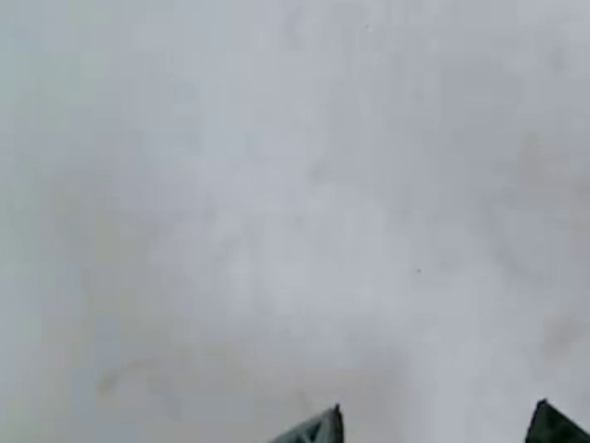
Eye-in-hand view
A string stretched from the spot at pixel (x=321, y=369) to the spot at pixel (x=195, y=220) would measure 5.5 centimeters.
Seen from the camera, the spot at pixel (x=195, y=220) lies at a depth of 20.6 centimeters.
The z-distance from the camera to the spot at pixel (x=352, y=314) is 18.4 centimeters.
From where the picture was taken, the spot at pixel (x=410, y=185) is about 19.2 centimeters away.
In the real scene, the spot at pixel (x=295, y=255) and the spot at pixel (x=352, y=314) are separated by 2.3 centimeters, point to point.
The depth of the spot at pixel (x=366, y=387) is 17.6 centimeters.
From where the picture was taken, the spot at pixel (x=321, y=369) is about 18.1 centimeters away.
From the viewpoint of this photo, the spot at pixel (x=295, y=255) is 19.4 centimeters away.
